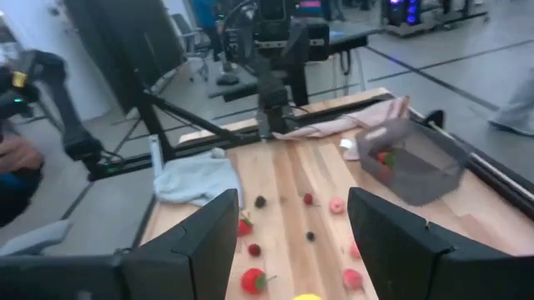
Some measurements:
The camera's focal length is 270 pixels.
Q: If I'm the end effector, what's the offset to the red strawberry at (253, 278) from my fingertips?
A) left by 3.5 centimeters, up by 28.1 centimeters and forward by 23.4 centimeters B) right by 3.5 centimeters, up by 28.1 centimeters and forward by 23.4 centimeters C) right by 3.5 centimeters, down by 28.1 centimeters and forward by 23.4 centimeters D) left by 3.5 centimeters, down by 28.1 centimeters and forward by 23.4 centimeters
A: D
